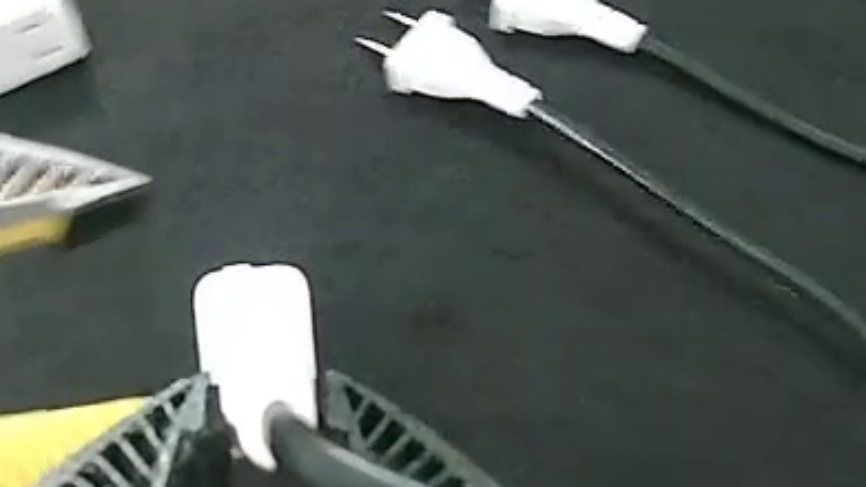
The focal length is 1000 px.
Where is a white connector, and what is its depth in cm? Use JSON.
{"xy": [255, 326], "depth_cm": 12.6}
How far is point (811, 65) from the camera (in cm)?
26.6
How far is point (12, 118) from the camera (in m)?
0.280
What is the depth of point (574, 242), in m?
0.250
